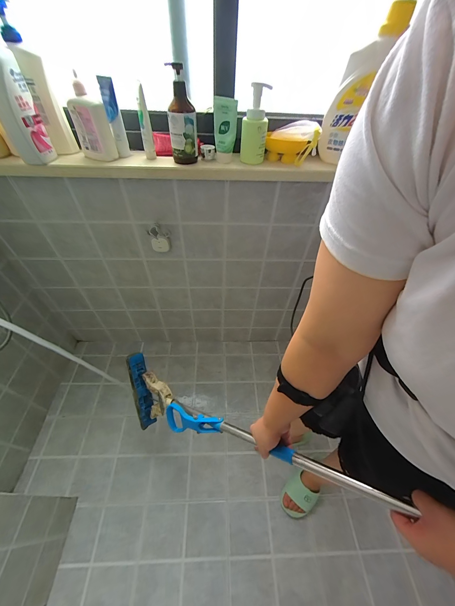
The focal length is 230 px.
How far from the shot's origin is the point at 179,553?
0.778m

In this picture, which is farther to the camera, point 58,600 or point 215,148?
point 58,600

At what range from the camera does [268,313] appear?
43.96 inches

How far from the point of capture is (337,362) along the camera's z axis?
30.1 centimetres

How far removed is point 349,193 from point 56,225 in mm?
867

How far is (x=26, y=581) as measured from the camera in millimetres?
635

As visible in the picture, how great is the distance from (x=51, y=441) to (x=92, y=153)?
42.71 inches

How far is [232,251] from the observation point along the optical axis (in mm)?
843

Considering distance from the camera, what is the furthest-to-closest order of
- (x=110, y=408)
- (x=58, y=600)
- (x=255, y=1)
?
1. (x=110, y=408)
2. (x=58, y=600)
3. (x=255, y=1)

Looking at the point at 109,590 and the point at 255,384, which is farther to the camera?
the point at 255,384

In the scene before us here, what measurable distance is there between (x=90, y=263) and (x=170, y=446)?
2.601 feet

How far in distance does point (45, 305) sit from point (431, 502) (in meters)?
1.286

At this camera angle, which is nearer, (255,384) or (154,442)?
(154,442)

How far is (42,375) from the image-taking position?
1072mm

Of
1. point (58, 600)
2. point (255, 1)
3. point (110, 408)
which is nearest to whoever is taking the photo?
point (255, 1)

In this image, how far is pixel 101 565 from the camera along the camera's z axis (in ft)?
2.482

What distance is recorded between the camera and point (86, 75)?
58.6cm

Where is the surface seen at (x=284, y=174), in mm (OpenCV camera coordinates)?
(154, -349, 636)

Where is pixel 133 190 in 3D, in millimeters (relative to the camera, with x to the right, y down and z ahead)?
(-265, -314, 656)

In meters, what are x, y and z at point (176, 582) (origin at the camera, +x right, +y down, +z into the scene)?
(-0.160, 0.882, 0.738)

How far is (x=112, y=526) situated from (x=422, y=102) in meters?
1.236

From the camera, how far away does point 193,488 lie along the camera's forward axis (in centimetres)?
88.2

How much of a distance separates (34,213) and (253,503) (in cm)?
121.6
